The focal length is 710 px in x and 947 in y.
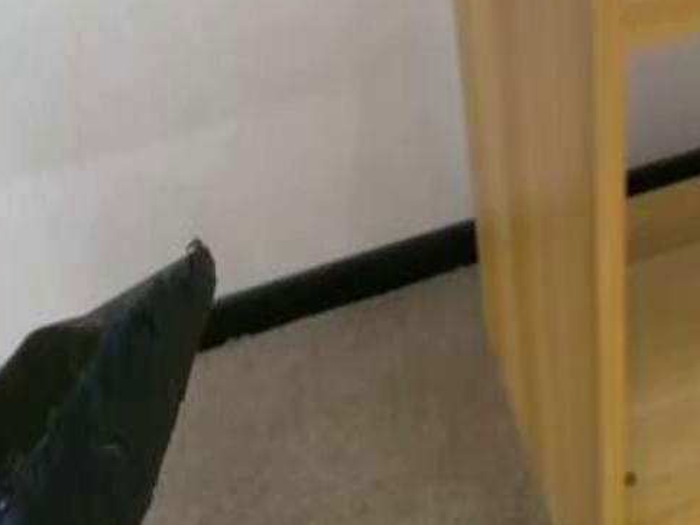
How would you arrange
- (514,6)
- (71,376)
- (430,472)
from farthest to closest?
(430,472)
(514,6)
(71,376)

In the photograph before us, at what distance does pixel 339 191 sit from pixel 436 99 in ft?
0.473

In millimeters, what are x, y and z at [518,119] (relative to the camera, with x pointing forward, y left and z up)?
(488, -121, 76)

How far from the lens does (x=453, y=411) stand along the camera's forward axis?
744 millimetres

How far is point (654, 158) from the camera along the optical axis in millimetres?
877

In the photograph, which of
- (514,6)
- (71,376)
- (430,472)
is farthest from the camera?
(430,472)

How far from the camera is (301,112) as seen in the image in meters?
0.825

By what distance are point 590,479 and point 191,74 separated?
21.56 inches

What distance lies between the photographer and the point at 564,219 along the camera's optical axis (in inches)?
16.50

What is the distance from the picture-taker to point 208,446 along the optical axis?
2.632ft

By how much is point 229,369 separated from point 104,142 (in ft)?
0.794

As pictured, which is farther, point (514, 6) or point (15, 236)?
point (15, 236)

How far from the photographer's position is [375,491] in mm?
697

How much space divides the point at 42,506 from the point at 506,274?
567mm

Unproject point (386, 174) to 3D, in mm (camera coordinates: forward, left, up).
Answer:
(862, -48, 80)

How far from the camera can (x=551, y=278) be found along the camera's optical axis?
0.471m

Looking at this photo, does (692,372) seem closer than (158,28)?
Yes

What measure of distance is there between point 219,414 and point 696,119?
2.155ft

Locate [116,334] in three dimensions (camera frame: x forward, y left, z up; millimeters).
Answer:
(97, 30, -7)

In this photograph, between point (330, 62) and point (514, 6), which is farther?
point (330, 62)

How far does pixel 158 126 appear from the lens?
0.819 m

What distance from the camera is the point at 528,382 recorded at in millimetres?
601

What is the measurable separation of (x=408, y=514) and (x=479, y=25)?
0.345 meters
